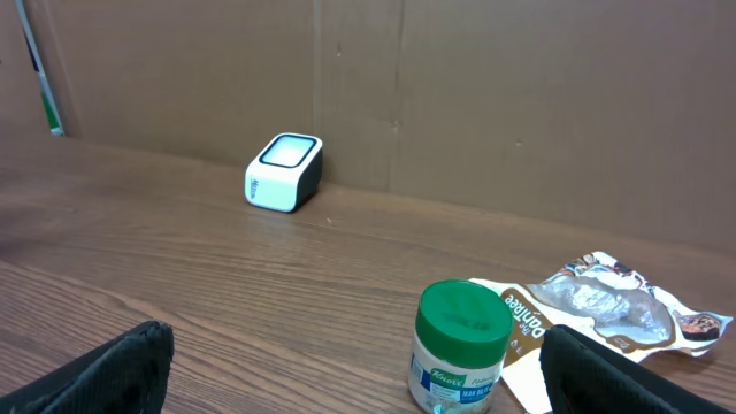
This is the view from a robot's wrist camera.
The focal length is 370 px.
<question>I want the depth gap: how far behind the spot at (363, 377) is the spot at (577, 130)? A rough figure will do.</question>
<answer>22 cm.</answer>
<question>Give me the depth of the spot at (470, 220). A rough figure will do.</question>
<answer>58 cm.</answer>
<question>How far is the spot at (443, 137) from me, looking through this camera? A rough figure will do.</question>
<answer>60 cm.</answer>
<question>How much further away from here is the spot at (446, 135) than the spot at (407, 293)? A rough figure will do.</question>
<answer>18 cm.</answer>
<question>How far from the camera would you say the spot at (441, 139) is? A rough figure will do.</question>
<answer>60 cm.</answer>
